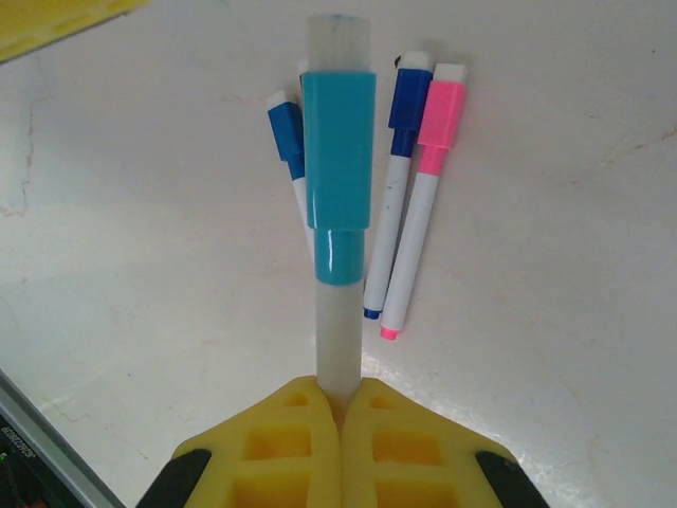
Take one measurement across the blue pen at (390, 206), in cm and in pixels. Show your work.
Physical size ≈ 11.0 cm
Opposite edges: (371, 317), (419, 52)
Size in pixels = √((419 - 371)² + (317 - 52)²) = 269 px
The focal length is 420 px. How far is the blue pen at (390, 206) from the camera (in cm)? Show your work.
Distance = focal length · physical size / size in pixels = 420 · 11.0 / 269 = 17.2 cm
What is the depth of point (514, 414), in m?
0.17
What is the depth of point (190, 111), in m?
0.23
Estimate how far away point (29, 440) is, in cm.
35.7
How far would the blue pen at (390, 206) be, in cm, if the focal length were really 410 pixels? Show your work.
Distance = focal length · physical size / size in pixels = 410 · 11.0 / 269 = 16.8 cm
